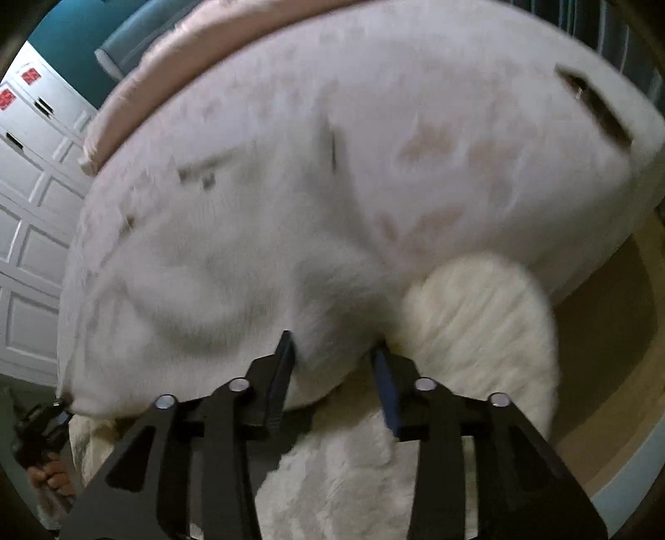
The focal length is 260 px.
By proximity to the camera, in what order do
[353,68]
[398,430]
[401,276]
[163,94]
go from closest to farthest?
[398,430], [401,276], [353,68], [163,94]

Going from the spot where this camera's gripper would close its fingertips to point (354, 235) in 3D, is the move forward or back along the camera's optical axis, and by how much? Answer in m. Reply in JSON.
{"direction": "forward", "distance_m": 0.062}

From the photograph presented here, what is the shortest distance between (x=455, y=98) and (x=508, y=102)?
0.224 feet

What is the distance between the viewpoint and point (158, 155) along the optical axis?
0.414 meters

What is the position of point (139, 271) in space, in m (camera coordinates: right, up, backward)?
(-0.265, 0.005, -0.288)

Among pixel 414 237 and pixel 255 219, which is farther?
pixel 255 219

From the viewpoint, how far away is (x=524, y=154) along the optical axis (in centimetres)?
16.9

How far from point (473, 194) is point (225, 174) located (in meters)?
0.269

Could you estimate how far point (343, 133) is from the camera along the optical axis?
0.787ft

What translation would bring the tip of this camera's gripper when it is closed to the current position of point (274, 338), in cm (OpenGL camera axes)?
(-4.3, -1.2, -6.1)

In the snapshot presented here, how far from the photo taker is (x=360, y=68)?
28.7 cm

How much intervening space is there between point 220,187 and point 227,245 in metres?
0.088

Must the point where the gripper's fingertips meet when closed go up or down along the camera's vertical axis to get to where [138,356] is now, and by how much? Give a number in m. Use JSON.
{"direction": "down", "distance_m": 0.062}

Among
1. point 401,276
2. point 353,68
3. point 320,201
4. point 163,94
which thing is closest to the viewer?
point 401,276

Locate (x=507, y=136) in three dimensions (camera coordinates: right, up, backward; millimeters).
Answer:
(174, 136, -180)

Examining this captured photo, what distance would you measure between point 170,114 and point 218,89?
0.203m

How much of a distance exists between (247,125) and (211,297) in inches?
10.12

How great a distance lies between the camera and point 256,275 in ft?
0.681

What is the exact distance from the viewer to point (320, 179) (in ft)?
0.738

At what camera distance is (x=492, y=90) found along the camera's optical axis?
20.4cm

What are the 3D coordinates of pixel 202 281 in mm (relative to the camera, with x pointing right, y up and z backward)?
(-123, -6, -227)

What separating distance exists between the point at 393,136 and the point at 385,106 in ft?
0.191

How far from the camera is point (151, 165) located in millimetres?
409

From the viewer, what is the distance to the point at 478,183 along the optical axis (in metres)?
0.176

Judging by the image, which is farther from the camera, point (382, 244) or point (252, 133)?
point (252, 133)

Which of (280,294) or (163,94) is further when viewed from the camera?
(163,94)

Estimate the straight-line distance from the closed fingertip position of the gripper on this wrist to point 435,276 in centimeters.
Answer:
8.5
